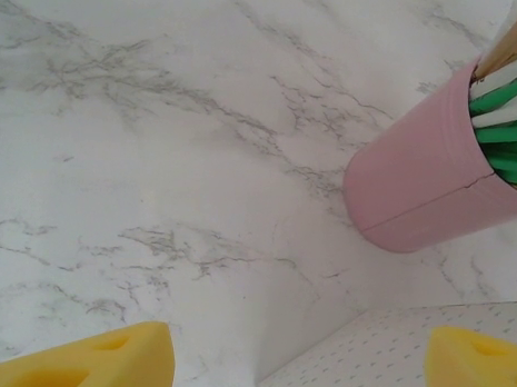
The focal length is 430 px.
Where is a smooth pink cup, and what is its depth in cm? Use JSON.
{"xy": [423, 188], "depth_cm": 28.0}
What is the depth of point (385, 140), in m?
0.326
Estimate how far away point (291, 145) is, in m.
0.371
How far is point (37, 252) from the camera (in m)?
0.287
